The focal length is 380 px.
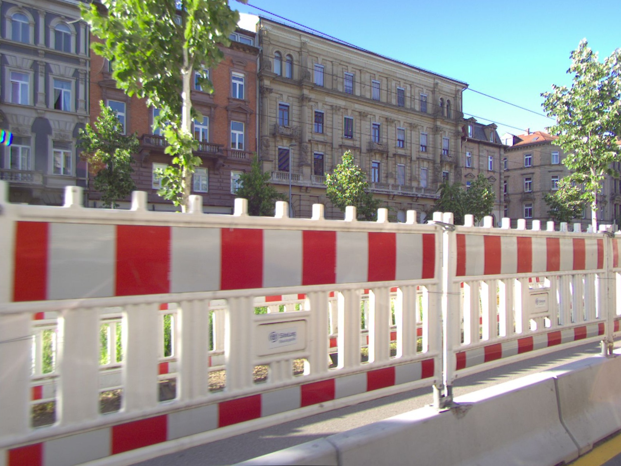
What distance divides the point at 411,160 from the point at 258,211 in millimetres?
21796

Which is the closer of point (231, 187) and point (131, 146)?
point (131, 146)

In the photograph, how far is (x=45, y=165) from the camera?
23359mm

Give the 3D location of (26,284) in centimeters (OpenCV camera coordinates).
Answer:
(-212, 37, 277)

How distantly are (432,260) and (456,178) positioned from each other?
148ft

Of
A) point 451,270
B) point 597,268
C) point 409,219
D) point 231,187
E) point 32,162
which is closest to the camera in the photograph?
point 451,270

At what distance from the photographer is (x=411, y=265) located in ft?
7.00

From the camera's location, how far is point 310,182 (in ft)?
108

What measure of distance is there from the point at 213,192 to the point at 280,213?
617 cm

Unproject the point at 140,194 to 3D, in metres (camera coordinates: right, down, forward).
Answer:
(-11.85, -2.57, 26.21)

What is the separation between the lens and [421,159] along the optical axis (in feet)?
136

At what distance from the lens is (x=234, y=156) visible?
98.3 feet

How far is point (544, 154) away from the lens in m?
57.4

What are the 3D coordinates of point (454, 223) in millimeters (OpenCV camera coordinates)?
(13295, -816, 35863)

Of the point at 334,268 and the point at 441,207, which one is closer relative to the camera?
the point at 334,268

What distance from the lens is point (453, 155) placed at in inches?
1736

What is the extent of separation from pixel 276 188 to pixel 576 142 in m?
19.0

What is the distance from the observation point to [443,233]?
35.7 metres

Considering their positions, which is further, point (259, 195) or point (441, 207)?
point (441, 207)

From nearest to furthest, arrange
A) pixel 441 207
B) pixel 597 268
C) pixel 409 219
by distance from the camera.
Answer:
pixel 597 268, pixel 441 207, pixel 409 219

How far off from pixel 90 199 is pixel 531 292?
25.8 metres

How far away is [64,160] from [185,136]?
30896mm

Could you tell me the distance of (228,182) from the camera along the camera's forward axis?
29794mm
